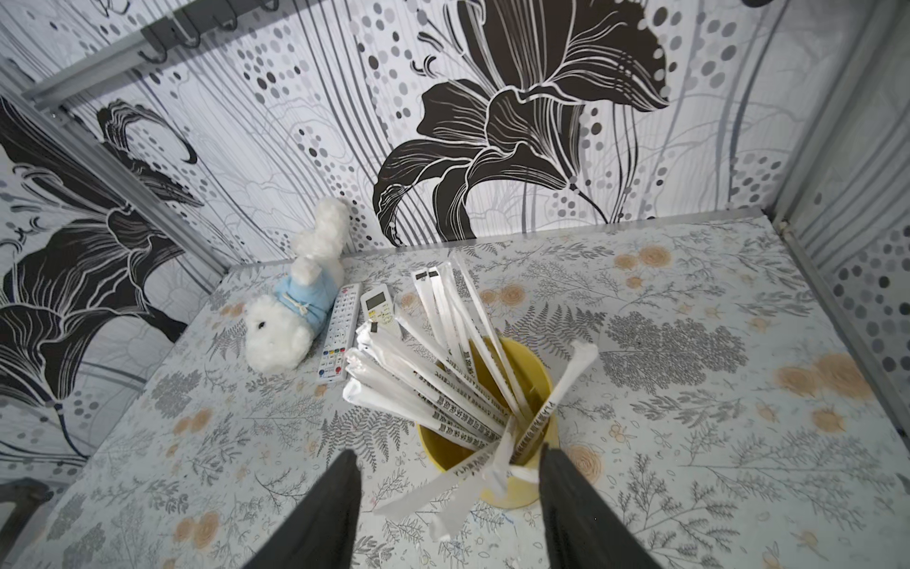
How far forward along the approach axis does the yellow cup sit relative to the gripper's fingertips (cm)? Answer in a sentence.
Counting only the direction the gripper points, the yellow cup is ahead of the jaw tips by 16.0 cm.
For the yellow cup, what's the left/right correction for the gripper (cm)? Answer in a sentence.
The left/right gap between the gripper fingers and the yellow cup measures 7.5 cm to the right.
